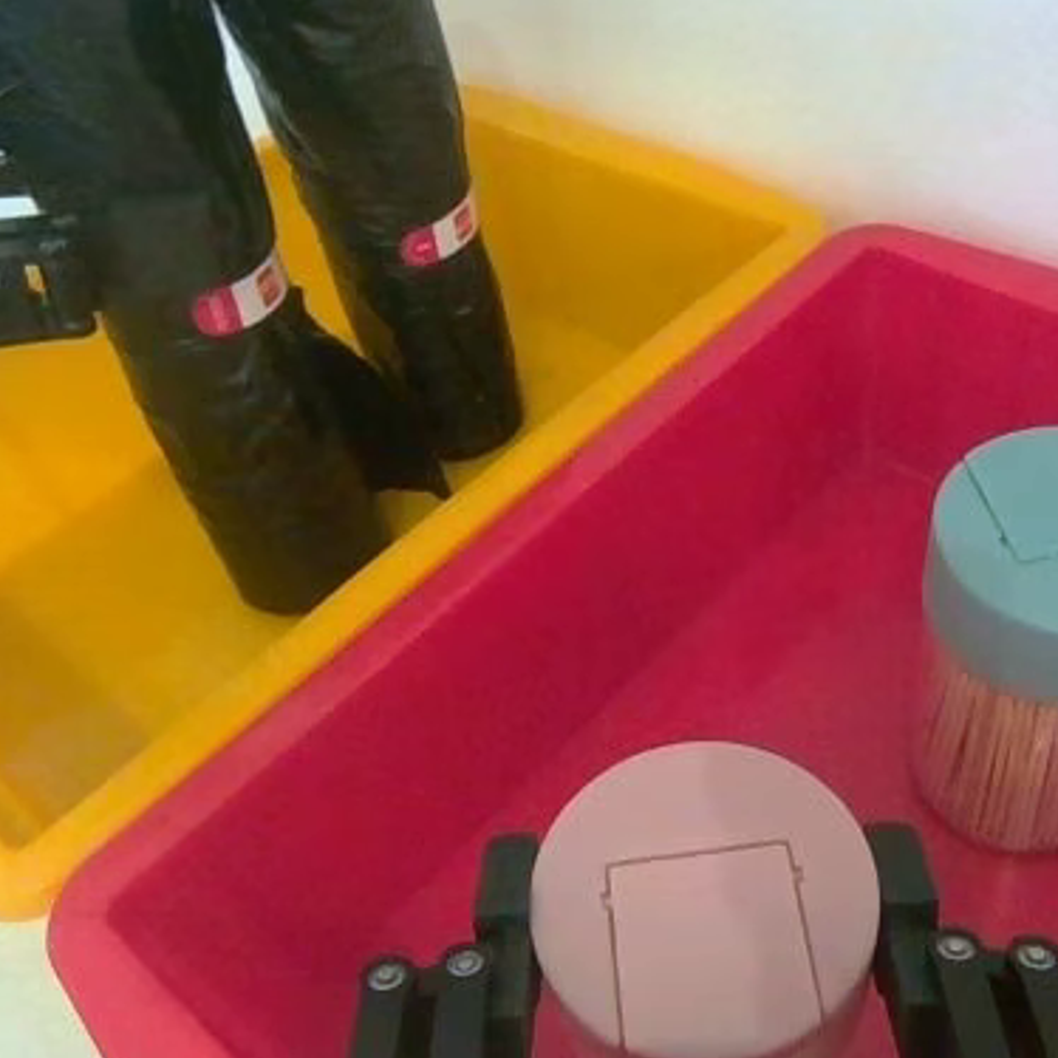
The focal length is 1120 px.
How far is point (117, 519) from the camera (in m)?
0.33
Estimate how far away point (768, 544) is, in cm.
29.2
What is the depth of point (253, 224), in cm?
22.7
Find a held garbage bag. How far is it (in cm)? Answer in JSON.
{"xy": [210, 377], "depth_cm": 23.7}
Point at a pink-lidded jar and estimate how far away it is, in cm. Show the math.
Location: (697, 886)
Edge pixels: (530, 908), (878, 908)
Span in the image = 878 - 530 = 348 px
Physical span ≈ 4.7 cm
Distance from the camera = focal length × physical span / span in the image = 1120 × 4.7 / 348 = 15.1 cm
